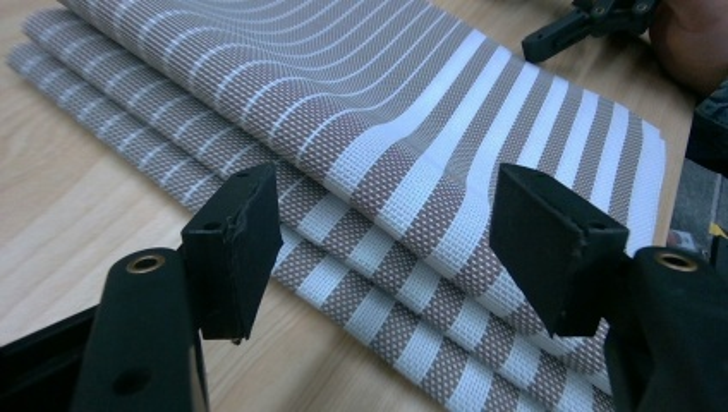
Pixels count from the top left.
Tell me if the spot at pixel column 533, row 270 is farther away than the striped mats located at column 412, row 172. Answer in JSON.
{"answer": false}
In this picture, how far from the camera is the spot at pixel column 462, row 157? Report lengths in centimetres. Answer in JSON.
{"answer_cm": 20.1}
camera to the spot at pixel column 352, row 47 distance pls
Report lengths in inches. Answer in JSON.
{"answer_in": 9.0}
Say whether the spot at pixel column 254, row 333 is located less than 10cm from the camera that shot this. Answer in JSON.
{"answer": false}
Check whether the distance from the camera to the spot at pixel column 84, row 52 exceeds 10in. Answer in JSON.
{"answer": false}
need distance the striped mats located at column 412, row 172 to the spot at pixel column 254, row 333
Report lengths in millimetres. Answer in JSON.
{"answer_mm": 86}
